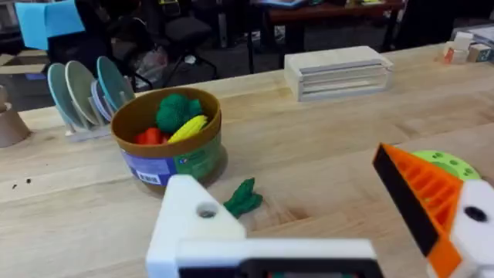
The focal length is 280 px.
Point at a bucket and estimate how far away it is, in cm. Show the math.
Position in the image: (191, 157)
Opposite edges: (118, 144), (220, 131)
Apparent span = √((220 - 118)² + (144 - 131)²) = 103 px
Real span ≈ 12.0 cm
Depth = focal length × real span / apparent span = 280 × 12.0 / 103 = 32.6 cm
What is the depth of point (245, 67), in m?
2.782
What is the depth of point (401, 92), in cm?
54.9
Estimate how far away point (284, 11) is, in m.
1.422
